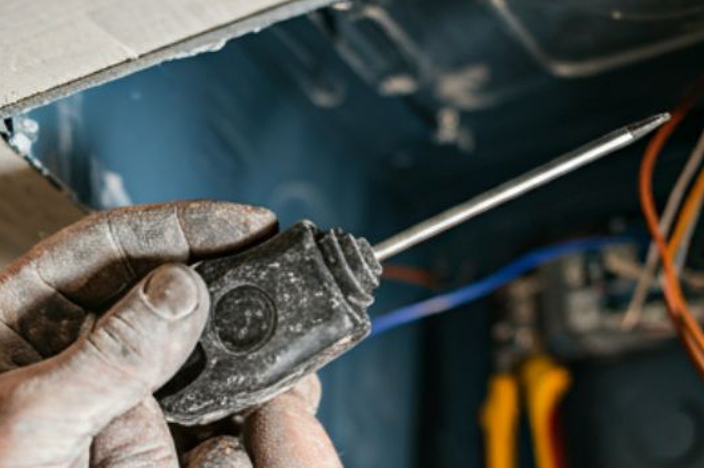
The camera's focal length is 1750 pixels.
1. Which of these two is further from the camera: the screwdriver at x=317, y=297, the pliers at x=547, y=452?
pliers
2. The metal screwdriver shaft at x=518, y=185 — depth? Give it in cm.
52.3
3. The point at x=285, y=360 and the blue wire at x=489, y=281: which of them is farther from the lens?
blue wire at x=489, y=281
4. I wonder if the point at x=91, y=12 is further away from the camera than the point at x=446, y=384.
No
5. Roughly how far is the screwdriver at x=317, y=297 from the pliers at x=547, y=452 in the actual scene? Give it in cm.
27.2
6. Find the depth of the point at x=610, y=241. Give it in cm.
76.2
7. distance from the point at x=285, y=360 to the metal screwdriver shaft at x=518, y=185? Give it in cm.
8.8
